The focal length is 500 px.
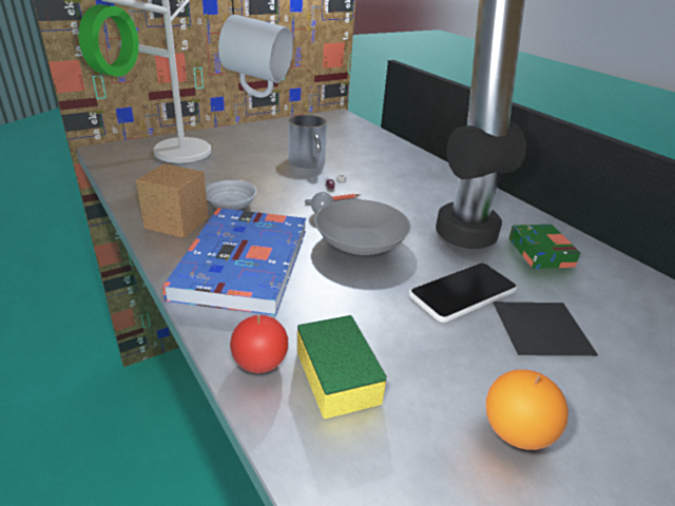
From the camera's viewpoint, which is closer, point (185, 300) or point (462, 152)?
point (185, 300)

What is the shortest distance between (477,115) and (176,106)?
1.901ft

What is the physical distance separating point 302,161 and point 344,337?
0.536 metres

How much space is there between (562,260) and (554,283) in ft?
0.154

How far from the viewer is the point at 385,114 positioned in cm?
143.1

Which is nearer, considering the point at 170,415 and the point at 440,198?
the point at 440,198

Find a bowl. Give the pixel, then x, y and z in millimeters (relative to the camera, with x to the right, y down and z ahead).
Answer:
[362,226], at (40, -43, 807)

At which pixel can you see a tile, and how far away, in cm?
(543, 329), 62.4 cm

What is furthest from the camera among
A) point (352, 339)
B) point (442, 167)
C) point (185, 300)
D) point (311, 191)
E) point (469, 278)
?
point (442, 167)

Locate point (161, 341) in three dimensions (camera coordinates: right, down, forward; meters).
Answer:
(-0.485, 0.243, 1.381)

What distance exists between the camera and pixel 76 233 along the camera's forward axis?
1.895 m

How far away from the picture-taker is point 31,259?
173.8cm

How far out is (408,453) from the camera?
46.7 centimetres

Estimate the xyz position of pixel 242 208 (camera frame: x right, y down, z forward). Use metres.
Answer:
(-0.157, -0.074, 0.824)

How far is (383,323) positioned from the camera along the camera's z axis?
620mm

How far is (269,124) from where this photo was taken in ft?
3.927

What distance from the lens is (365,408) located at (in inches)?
19.89

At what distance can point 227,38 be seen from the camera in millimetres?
824

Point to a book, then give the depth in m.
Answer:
(238, 263), 0.667 m

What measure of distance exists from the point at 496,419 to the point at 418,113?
1.004 metres
